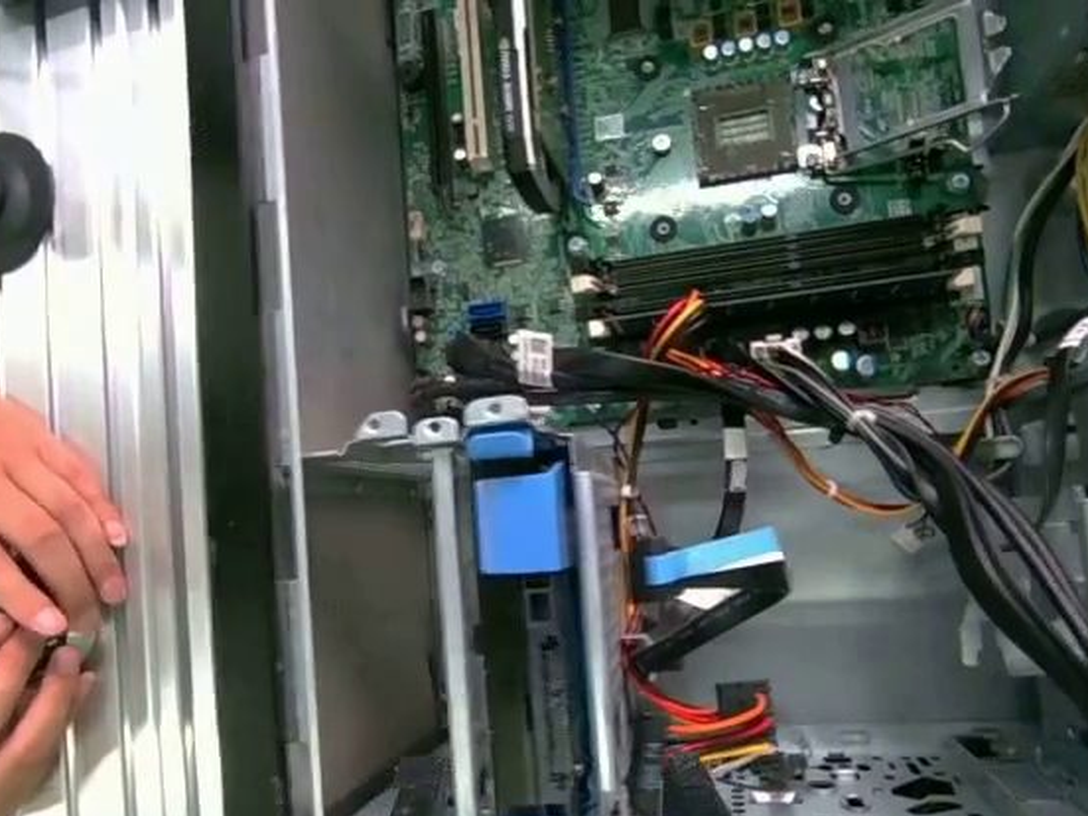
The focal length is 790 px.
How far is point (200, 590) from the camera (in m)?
0.418
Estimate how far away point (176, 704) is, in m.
0.419
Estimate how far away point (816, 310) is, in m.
0.315
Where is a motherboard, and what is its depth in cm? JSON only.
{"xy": [617, 156], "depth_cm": 34.8}
